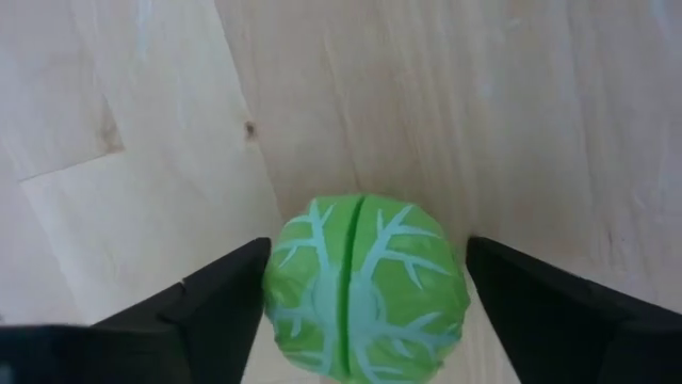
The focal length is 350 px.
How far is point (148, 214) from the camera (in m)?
0.11
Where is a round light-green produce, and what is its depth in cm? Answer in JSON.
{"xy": [368, 288], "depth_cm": 7.3}
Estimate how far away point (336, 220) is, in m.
0.08
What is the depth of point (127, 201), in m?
0.11
